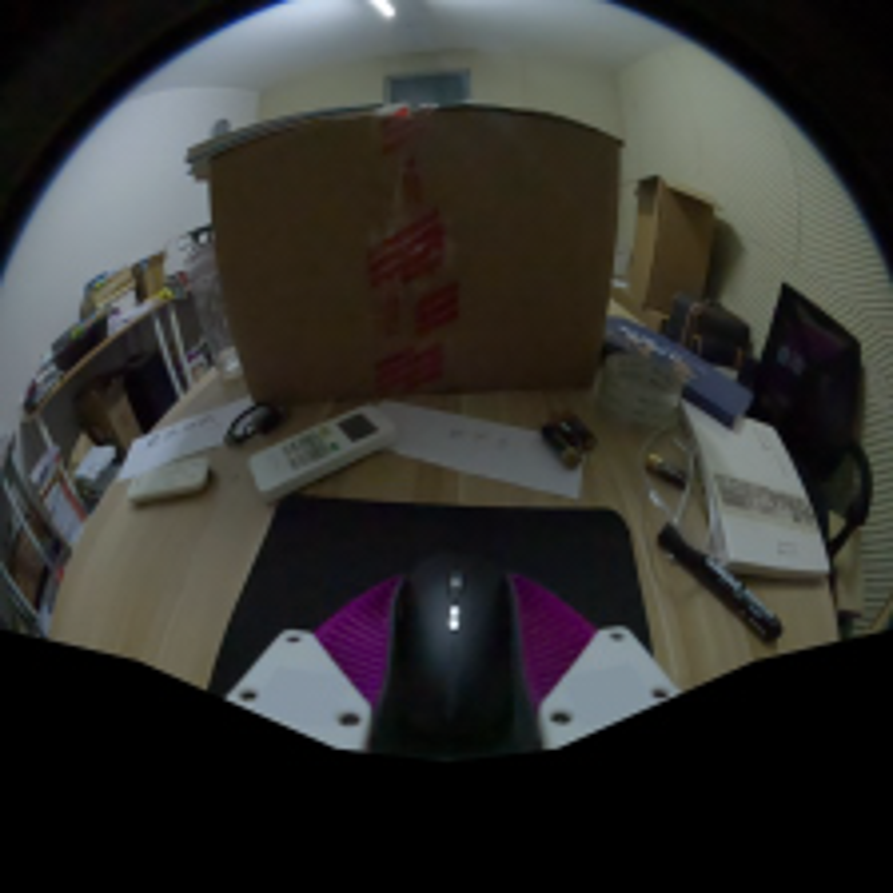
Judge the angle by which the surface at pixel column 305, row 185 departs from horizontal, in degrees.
90 degrees
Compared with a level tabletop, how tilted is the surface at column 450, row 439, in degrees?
1 degree
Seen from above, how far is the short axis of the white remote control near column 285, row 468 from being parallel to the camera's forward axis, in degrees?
38 degrees
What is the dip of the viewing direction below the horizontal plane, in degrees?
38 degrees
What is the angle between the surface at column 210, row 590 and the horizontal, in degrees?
0 degrees
